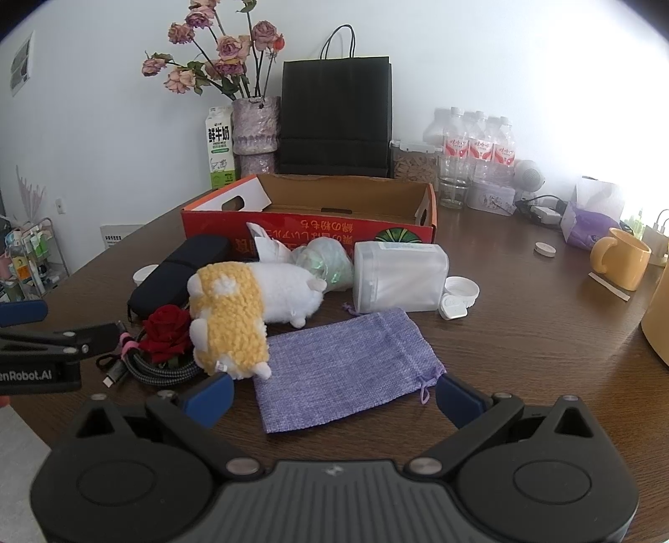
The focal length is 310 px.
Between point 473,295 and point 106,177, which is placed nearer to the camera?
point 473,295

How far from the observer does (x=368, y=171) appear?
658 mm

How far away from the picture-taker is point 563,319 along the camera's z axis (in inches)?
11.52

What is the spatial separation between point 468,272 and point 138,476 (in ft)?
1.32

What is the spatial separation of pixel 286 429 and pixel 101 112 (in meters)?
1.37

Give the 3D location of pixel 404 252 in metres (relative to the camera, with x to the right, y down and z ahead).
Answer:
(0.061, -0.045, 0.272)

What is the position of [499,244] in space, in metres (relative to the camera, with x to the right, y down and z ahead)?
(0.273, -0.095, 0.460)

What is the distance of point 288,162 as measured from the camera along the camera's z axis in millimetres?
693

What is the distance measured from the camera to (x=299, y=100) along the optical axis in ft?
1.99

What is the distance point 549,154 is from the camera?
0.60m

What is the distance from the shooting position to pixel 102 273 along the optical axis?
390 millimetres

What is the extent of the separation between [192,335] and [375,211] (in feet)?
1.40

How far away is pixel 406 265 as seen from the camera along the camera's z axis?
27.0 centimetres

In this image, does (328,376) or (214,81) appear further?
(214,81)

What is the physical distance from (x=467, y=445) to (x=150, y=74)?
92.5 centimetres

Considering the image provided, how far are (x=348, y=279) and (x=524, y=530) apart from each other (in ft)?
0.94

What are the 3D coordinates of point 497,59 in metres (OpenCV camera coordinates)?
(0.394, -0.591, 0.503)

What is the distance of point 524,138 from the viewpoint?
23.50 inches

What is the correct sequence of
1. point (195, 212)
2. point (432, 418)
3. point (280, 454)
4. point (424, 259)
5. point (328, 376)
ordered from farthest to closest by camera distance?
point (195, 212), point (424, 259), point (328, 376), point (432, 418), point (280, 454)

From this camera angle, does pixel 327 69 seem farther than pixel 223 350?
Yes

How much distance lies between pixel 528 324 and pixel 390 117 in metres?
0.55

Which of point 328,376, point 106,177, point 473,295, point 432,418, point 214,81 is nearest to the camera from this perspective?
point 432,418

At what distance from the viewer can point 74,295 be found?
338mm
